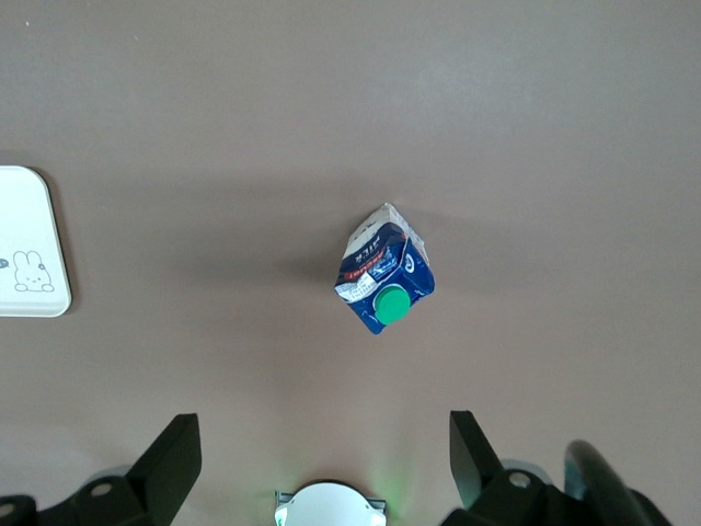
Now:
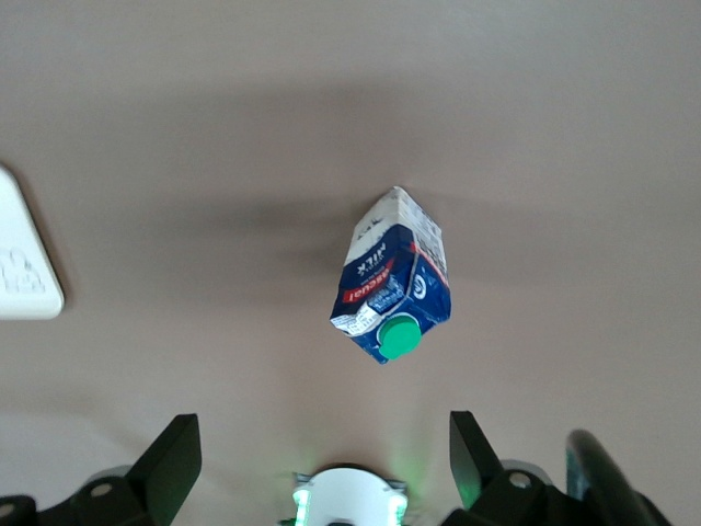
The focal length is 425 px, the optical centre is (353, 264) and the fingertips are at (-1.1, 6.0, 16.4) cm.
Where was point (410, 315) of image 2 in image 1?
[401, 286]
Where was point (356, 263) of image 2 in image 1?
[353, 255]
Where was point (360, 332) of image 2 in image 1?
[360, 297]
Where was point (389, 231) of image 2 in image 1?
[382, 227]
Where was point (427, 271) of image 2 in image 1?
[415, 254]
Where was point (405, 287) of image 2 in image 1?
[398, 259]
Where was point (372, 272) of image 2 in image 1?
[369, 257]
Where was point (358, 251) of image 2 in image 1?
[355, 247]
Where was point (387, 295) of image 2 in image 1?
[383, 263]
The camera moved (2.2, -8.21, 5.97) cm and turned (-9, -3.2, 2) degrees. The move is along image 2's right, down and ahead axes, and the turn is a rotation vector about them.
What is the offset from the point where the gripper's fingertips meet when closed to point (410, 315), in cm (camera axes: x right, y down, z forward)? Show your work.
Same point in image 1: (401, 286)
Lens distortion: small
With the camera's turn undone = (401, 286) rotated by (9, 3.2, -2) degrees = (425, 217)
Disparity in y = 217 - 315 = -98 px
Pixels from centre = 217 - 264 = -47 px
Depth = (focal length * move down - pixels from centre * move ahead) / disparity = (425 * (-8.21) - (-47) * 5.97) / (-98) = (-3489.25 - (-280.59)) / (-98) = -3208.66 / (-98) = 32.7 cm
Right of the camera = (x - centre x) * depth / focal length = (410 - 353) * 32.7 / 425 = 4.4 cm
Down from the camera = (y - centre y) * depth / focal length = (315 - 264) * 32.7 / 425 = 3.9 cm
Offset = (right, down, depth) - fingertips = (4.4, 3.9, 32.7) - (-1.1, 6.0, 16.4) = (5.5, -2.1, 16.3) cm
Between the fingers? no
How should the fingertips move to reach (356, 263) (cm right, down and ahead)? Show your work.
Same point in image 1: (353, 255)
Lens distortion: small
With the camera's turn undone = (353, 255) rotated by (9, 3.2, -2) degrees = (375, 187)
Disparity in y = 187 - 263 = -76 px
Pixels from centre = 187 - 264 = -77 px
Depth = (focal length * move down - pixels from centre * move ahead) / disparity = (425 * (-8.21) - (-77) * 5.97) / (-76) = (-3489.25 - (-459.69)) / (-76) = -3029.56 / (-76) = 39.9 cm
Right of the camera = (x - centre x) * depth / focal length = (356 - 353) * 39.9 / 425 = 0.3 cm
Down from the camera = (y - centre y) * depth / focal length = (263 - 264) * 39.9 / 425 = -0.1 cm
Offset = (right, down, depth) - fingertips = (0.3, -0.1, 39.9) - (-1.1, 6.0, 16.4) = (1.4, -6.1, 23.5) cm
Between the fingers? no
